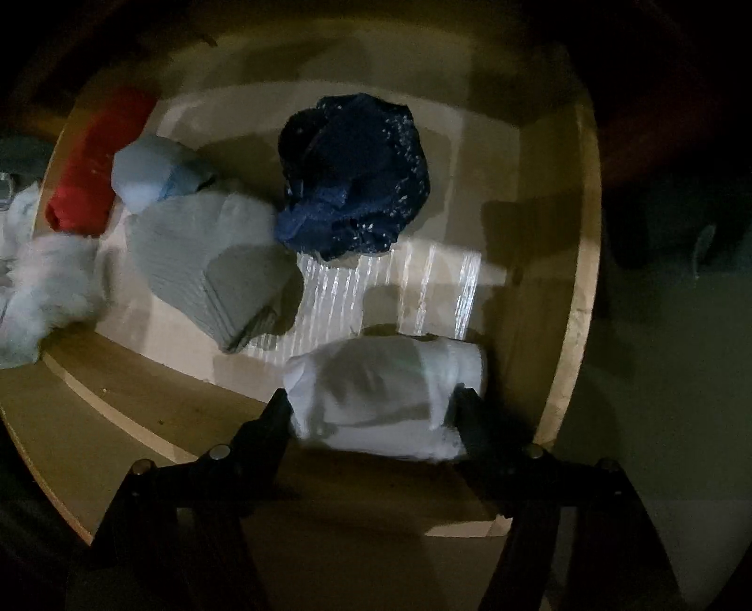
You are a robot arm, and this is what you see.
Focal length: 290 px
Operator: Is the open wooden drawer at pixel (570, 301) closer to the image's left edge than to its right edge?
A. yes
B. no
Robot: B.
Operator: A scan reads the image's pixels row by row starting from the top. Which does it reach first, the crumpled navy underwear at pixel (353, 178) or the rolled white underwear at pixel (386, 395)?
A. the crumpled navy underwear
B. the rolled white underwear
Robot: A.
